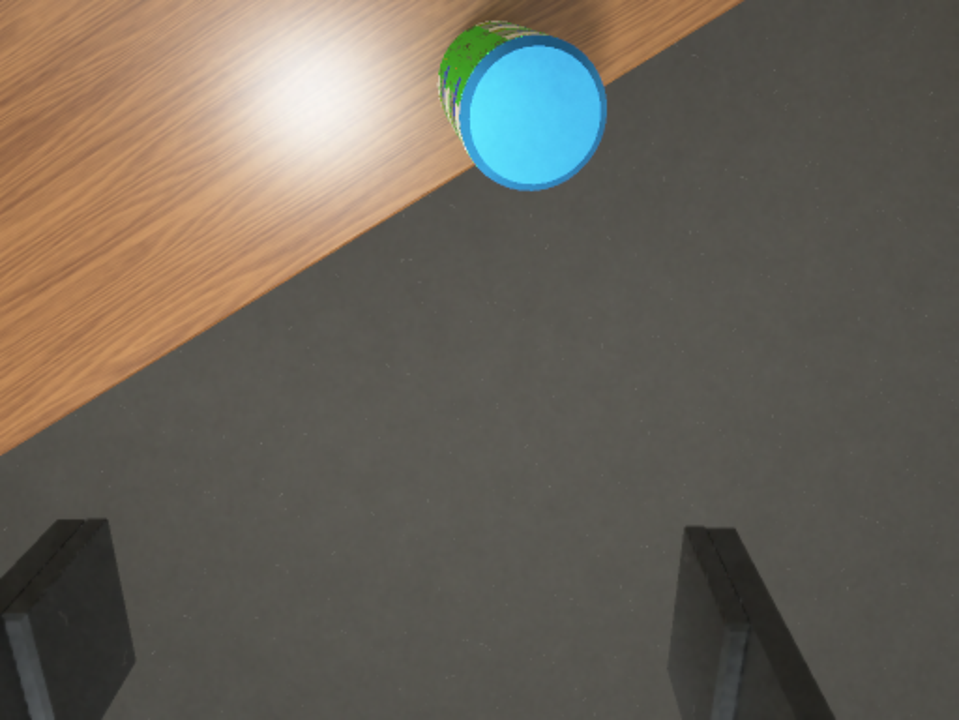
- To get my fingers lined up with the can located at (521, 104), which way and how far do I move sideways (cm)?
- Around 2.3 centimeters to the right.
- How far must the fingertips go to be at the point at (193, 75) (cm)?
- 40.4 centimeters, roughly.
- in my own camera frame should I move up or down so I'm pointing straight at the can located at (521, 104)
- Head up to aim at the can located at (521, 104).
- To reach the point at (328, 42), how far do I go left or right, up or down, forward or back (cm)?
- About 7.9 centimeters to the left, 6.8 centimeters up and 38.0 centimeters forward.
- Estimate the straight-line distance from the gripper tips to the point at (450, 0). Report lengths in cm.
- Close to 39.8 centimeters.
